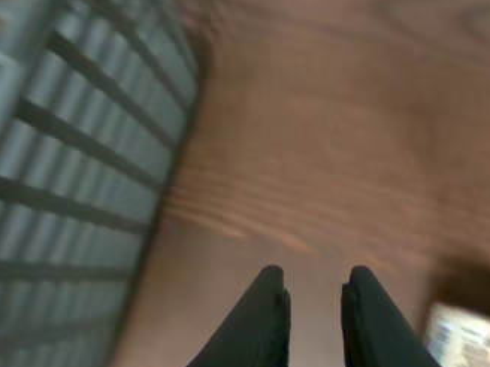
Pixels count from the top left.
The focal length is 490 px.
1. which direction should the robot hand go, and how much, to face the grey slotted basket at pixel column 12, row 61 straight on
Left: 4.7 in / up: 0.3 in.
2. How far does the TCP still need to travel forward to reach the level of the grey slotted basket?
Around 4.4 in.
